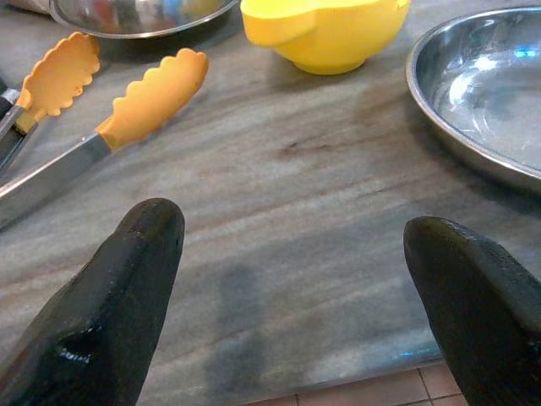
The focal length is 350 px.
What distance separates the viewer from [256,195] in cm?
17.8

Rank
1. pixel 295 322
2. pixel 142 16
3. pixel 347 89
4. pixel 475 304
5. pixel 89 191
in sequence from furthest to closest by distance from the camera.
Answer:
pixel 142 16, pixel 347 89, pixel 89 191, pixel 295 322, pixel 475 304

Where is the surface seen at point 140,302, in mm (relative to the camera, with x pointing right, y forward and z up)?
(-27, 70, -20)

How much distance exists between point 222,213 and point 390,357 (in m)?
0.10

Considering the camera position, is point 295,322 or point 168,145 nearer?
point 295,322

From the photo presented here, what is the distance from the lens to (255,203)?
6.90 inches

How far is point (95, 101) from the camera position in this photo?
0.796 feet

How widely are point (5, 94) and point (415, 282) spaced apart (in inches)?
11.72

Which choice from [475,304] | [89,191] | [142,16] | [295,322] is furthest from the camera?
[142,16]

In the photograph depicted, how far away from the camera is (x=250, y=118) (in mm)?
216

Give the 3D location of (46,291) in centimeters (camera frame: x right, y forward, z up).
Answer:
(-10.5, 15.8, -4.1)

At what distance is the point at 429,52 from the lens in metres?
0.20

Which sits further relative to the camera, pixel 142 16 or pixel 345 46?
pixel 142 16

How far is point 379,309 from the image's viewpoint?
13.6cm

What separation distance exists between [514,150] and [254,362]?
166 millimetres

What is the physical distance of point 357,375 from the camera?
124 millimetres

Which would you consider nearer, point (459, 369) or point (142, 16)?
point (459, 369)

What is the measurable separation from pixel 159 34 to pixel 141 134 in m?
0.10

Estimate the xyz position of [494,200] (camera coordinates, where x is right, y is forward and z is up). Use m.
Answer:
(0.103, 0.161, 0.001)

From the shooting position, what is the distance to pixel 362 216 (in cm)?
16.4

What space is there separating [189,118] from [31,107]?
0.338ft

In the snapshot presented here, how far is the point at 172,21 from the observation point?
26.1cm

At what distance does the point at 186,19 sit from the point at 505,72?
0.22 metres
